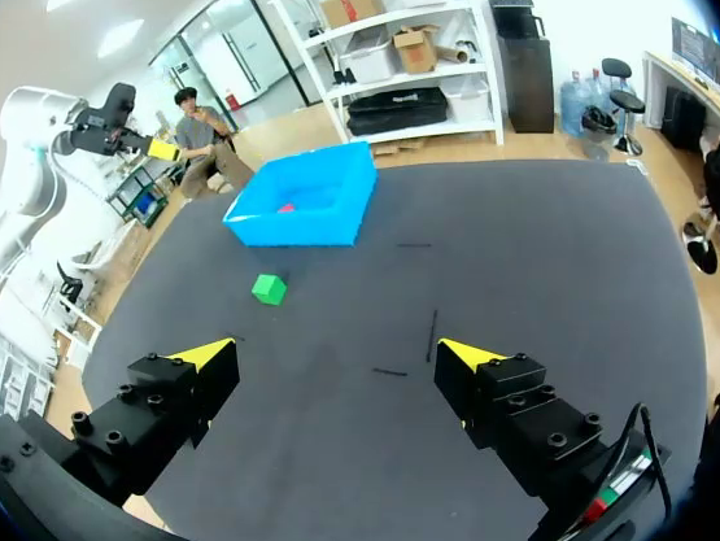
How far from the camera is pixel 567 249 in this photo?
0.261 m

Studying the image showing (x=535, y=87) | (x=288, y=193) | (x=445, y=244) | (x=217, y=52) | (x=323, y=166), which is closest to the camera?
(x=445, y=244)

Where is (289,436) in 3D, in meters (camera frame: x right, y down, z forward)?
(-0.071, 0.178, 0.247)

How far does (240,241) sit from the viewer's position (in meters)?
0.493

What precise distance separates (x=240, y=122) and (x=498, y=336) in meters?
4.634

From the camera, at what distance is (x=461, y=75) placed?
4.753 ft

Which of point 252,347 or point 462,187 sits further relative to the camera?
point 462,187

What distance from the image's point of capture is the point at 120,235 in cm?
250.4

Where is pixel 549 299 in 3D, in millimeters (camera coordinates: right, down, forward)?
(201, 34, 241)

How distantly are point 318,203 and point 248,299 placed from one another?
20.6cm

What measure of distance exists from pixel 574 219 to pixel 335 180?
402 millimetres

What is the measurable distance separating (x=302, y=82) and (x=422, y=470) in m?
3.975

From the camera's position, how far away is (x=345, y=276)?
0.355 m

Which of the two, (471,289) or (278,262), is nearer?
(471,289)

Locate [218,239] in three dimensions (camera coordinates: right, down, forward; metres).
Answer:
(-0.300, -0.063, 0.528)

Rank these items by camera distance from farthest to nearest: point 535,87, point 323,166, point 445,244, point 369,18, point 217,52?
point 217,52, point 535,87, point 369,18, point 323,166, point 445,244

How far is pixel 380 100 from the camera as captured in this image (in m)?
1.695

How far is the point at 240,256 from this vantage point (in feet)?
1.525

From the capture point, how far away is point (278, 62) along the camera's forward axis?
2.814m

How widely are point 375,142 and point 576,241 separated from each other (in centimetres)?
178.8

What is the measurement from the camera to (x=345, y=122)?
5.939 ft

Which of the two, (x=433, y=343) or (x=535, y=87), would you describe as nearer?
(x=433, y=343)

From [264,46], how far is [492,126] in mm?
3185
